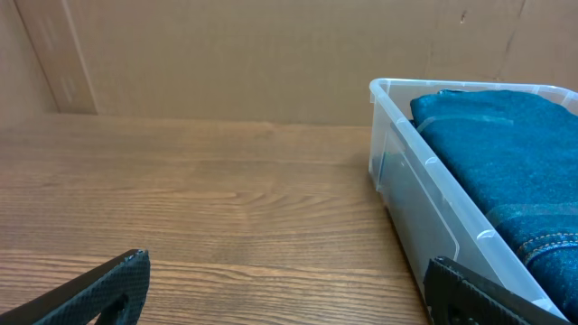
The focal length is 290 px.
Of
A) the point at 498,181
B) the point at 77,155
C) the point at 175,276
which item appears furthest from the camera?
the point at 77,155

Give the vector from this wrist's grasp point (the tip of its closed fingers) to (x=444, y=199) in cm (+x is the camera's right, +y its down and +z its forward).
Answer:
(10.5, -0.9, 10.2)

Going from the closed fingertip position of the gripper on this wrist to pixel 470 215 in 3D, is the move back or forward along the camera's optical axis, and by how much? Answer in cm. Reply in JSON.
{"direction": "forward", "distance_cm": 7.9}

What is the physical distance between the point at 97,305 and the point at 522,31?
70.7cm

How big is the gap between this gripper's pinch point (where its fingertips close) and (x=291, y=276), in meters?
0.210

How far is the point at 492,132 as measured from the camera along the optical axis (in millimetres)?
292

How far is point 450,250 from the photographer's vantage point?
20.8 centimetres

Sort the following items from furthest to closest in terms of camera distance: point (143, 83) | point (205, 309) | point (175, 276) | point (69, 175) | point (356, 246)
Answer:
point (143, 83)
point (69, 175)
point (356, 246)
point (175, 276)
point (205, 309)

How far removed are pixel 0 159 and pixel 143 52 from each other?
0.287 m

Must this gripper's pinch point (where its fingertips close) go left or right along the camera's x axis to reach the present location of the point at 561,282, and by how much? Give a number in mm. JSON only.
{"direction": "right", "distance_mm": 152}

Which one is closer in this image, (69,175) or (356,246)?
(356,246)

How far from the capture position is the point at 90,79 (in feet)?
1.923

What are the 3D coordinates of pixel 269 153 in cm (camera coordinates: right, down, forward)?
(-3.6, -1.7, 49.9)

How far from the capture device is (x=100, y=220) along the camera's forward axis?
0.348 metres

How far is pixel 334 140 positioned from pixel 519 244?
38.4 centimetres

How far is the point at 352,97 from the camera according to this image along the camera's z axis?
0.588 meters

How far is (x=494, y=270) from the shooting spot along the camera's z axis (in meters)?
0.144

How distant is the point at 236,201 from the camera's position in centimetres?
38.6

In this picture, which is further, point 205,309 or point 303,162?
point 303,162

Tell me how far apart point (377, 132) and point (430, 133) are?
104 millimetres

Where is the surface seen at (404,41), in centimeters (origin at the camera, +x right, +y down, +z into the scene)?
(20.9, -22.5, 53.8)

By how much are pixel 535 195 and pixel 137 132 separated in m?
0.587

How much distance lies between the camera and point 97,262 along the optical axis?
11.67 inches

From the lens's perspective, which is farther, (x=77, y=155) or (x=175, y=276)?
(x=77, y=155)

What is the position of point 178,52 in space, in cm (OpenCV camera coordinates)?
(-21.3, -21.1, 55.5)

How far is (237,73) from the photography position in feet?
1.874

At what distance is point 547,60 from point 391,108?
1.496 ft
